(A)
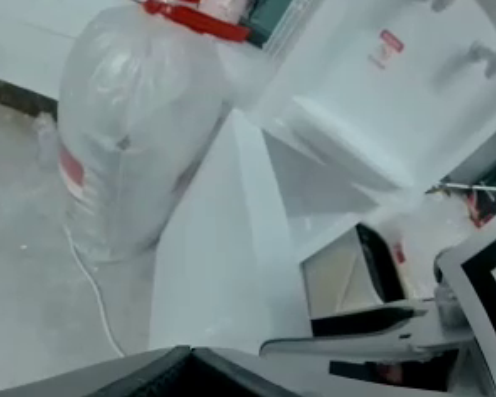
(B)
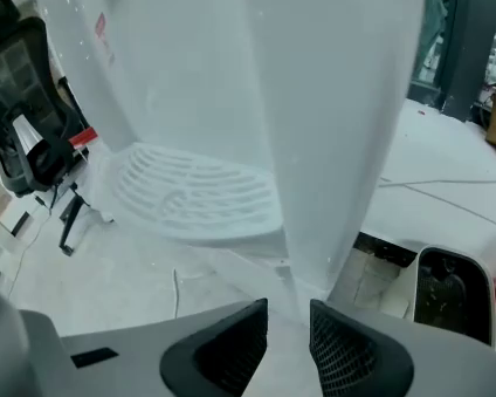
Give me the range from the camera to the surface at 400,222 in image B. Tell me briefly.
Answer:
11.8 inches, roughly.
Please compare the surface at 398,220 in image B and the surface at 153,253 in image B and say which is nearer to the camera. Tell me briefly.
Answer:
Looks like the surface at 398,220 in image B.
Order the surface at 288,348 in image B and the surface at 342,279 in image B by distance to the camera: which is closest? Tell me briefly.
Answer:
Looks like the surface at 288,348 in image B.
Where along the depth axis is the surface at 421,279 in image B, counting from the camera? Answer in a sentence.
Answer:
It's 9.0 inches away.
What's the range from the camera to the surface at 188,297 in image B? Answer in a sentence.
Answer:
It's about 19.9 inches away.
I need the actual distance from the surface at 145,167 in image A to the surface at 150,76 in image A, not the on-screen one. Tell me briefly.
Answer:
Roughly 4.8 inches in a straight line.
